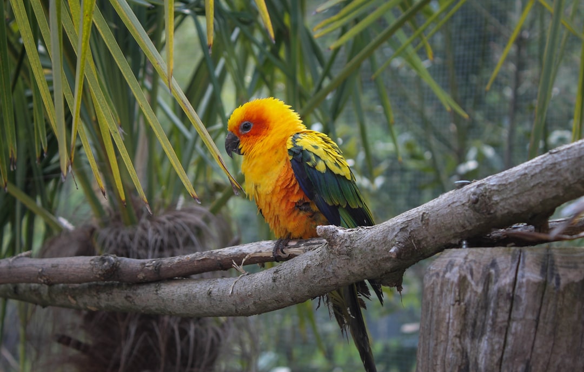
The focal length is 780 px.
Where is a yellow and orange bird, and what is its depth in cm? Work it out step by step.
Location: (302, 193)
Edge pixels: (255, 100), (374, 369)
Span in the image = √((374 - 255)² + (369 - 100)²) = 294 px
True span ≈ 26.0 cm
Distance = focal length · true span / span in the image = 780 · 26.0 / 294 = 69.0 cm
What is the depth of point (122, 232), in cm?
75.6
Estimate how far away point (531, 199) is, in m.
0.452
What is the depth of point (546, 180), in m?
0.447
